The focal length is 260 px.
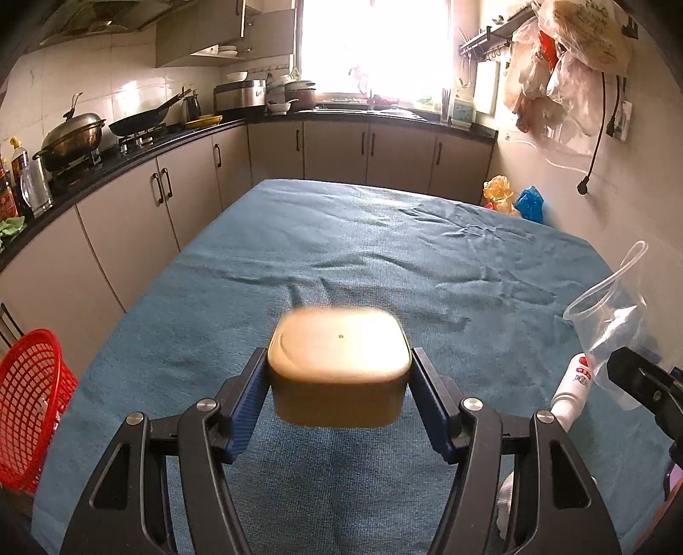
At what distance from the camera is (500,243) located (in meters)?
0.316

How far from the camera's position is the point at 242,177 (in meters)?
1.403

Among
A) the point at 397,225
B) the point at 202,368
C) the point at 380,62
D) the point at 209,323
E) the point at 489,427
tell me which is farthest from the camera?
the point at 380,62

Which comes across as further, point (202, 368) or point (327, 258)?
point (327, 258)

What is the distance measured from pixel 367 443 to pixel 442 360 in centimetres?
8.3

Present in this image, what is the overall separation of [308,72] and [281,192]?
1827 millimetres

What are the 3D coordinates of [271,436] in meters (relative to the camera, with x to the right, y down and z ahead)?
(-0.040, 0.089, 0.130)

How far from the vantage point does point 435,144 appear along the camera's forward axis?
1.203 m

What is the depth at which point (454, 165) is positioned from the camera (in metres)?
1.243

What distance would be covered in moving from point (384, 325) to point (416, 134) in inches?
55.48

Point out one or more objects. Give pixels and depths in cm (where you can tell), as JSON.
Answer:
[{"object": "table", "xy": [384, 239], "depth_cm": 30.3}, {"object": "yellow tub", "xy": [337, 363], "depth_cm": 9.7}, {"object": "red basket", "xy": [30, 406]}]

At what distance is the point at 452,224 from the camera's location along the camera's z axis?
0.347 m

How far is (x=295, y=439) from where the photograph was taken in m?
0.131

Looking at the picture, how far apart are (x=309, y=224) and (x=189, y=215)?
97.5 cm

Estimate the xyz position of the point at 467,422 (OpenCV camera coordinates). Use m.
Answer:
(0.041, 0.045, 0.068)

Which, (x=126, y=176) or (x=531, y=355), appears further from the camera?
(x=126, y=176)

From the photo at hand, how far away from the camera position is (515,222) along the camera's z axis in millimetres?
379

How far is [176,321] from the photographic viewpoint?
18.8cm
